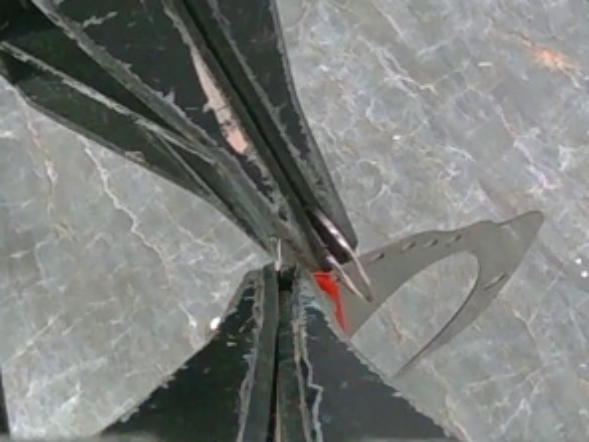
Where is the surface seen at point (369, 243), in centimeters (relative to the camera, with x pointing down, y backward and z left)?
(1.1, -44.4, -3.8)

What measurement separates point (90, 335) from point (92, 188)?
0.275ft

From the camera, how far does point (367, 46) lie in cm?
50.1

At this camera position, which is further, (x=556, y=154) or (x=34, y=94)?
(x=556, y=154)

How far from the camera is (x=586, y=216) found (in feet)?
1.464

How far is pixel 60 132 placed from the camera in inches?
18.95

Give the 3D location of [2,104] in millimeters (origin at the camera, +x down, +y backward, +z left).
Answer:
(-68, -493, 168)

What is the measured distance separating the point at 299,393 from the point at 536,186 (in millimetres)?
387

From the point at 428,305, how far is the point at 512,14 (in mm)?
195

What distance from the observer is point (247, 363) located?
3.93 inches

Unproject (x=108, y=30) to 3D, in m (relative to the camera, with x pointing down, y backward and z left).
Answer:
(-0.029, -0.131, 0.029)

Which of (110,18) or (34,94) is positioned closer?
(110,18)

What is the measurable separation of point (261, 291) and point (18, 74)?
0.081m

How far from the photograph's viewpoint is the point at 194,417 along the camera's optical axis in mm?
84

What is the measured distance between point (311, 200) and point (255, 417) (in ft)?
0.280

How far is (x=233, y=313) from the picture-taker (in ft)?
0.391

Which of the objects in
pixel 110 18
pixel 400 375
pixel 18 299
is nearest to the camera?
pixel 110 18

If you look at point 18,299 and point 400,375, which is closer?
point 400,375

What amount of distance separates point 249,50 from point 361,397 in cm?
7.5

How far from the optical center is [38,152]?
477mm

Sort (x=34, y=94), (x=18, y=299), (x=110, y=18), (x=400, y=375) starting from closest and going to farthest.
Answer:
(x=110, y=18)
(x=34, y=94)
(x=400, y=375)
(x=18, y=299)

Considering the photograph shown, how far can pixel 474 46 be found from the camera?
0.499 metres

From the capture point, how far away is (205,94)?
0.145m
